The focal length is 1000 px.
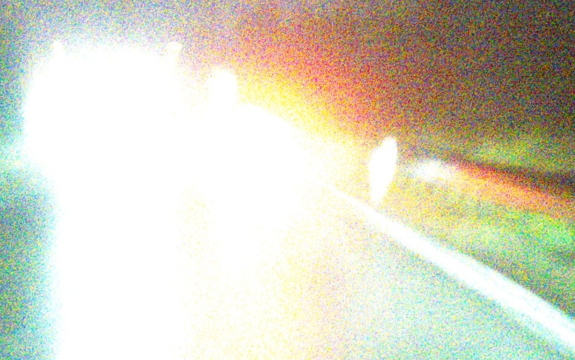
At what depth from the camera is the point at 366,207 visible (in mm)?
19601

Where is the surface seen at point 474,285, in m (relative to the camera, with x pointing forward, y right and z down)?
(10.09, 1.88, 1.01)

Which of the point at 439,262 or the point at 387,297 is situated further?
the point at 439,262

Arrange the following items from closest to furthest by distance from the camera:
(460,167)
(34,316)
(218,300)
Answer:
(34,316) → (218,300) → (460,167)

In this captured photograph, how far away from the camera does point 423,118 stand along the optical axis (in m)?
41.9

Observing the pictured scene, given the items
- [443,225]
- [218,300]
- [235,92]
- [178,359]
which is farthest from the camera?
[235,92]

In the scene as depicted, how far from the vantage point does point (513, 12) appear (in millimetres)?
31864

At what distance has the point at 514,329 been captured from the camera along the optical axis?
783 cm

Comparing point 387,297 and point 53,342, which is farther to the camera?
point 387,297

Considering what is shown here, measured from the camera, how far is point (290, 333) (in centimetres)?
758

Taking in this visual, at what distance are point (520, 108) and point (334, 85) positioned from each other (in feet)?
83.2

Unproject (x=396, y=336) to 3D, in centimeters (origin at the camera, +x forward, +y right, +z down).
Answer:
(757, 82, 112)

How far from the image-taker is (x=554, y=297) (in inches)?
383

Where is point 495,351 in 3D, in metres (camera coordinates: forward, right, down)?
(7.01, 1.45, 1.13)

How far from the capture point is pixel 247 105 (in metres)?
78.1

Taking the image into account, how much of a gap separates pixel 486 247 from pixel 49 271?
20.5 feet

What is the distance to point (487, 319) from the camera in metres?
8.04

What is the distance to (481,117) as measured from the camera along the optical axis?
3427 centimetres

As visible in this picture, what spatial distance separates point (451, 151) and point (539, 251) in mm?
22731

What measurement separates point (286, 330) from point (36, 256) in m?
5.39

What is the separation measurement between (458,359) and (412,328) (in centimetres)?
104

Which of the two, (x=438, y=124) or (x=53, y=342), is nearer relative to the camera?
(x=53, y=342)

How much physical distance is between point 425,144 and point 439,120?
1.12 m
